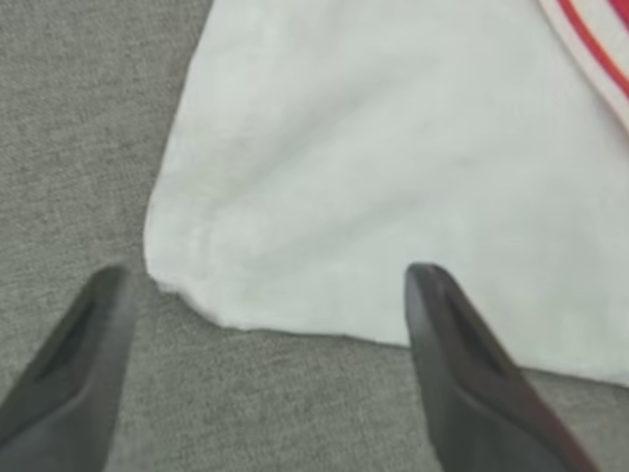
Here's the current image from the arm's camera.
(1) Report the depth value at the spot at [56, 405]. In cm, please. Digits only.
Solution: 7.5
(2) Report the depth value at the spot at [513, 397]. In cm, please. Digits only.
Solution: 8.0
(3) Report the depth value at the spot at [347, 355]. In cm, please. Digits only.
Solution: 15.3
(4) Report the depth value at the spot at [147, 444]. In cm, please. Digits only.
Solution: 14.2
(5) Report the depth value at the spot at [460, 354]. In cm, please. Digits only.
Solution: 8.7
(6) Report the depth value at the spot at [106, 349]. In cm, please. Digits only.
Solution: 8.6
